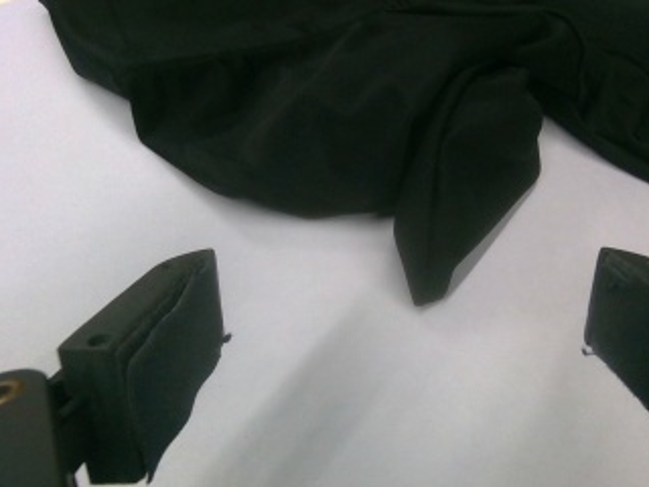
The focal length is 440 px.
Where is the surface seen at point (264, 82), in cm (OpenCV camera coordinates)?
(-3.0, -8.1, 22.5)

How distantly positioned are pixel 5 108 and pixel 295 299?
0.170 metres

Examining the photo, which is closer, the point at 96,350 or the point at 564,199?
the point at 96,350

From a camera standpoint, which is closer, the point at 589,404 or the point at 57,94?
the point at 589,404

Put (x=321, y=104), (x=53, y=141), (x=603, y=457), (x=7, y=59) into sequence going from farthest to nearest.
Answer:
(x=7, y=59) → (x=53, y=141) → (x=321, y=104) → (x=603, y=457)

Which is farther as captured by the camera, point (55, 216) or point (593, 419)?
point (55, 216)

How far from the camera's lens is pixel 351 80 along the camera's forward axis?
0.641 feet

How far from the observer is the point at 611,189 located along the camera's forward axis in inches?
7.76

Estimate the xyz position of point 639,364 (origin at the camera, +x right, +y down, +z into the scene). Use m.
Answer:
(0.056, 0.022, 0.074)

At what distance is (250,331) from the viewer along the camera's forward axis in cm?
16.0

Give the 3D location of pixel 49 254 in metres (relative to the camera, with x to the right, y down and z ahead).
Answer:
(-0.105, 0.004, 0.176)

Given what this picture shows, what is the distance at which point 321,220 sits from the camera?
0.186m

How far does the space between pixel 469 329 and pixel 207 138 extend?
0.459 ft

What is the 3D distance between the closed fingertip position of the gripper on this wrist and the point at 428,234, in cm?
6.3

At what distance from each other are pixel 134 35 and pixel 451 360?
0.212 m

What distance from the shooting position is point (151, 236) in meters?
0.181

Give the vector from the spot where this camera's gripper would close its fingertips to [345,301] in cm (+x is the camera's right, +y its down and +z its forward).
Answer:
(-1.0, 1.4, 5.4)

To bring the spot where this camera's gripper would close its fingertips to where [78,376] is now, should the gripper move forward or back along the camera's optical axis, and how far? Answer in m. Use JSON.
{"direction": "back", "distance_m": 0.047}

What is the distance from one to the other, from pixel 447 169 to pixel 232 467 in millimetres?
133

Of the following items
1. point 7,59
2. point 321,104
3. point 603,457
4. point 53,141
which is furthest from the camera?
point 7,59

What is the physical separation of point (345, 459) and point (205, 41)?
0.669ft

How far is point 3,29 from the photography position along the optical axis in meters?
0.249

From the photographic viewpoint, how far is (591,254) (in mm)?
178

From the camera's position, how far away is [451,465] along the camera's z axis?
0.450 feet

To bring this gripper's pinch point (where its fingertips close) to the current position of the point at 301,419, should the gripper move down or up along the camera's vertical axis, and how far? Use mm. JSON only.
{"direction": "down", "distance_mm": 50}

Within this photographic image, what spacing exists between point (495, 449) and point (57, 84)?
253 millimetres

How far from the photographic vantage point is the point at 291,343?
0.158 meters
